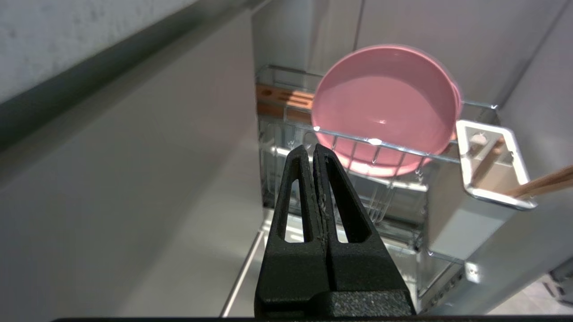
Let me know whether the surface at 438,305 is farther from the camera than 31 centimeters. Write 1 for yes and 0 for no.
1
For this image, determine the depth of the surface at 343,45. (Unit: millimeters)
The surface at 343,45 sits about 571 millimeters away.
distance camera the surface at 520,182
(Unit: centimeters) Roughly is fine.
That's 36 centimeters.
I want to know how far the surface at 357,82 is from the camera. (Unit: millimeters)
Its depth is about 476 millimeters.
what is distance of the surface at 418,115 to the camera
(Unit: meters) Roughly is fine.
I'd say 0.46 meters.
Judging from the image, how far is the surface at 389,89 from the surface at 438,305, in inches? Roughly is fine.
Somewhere around 16 inches.
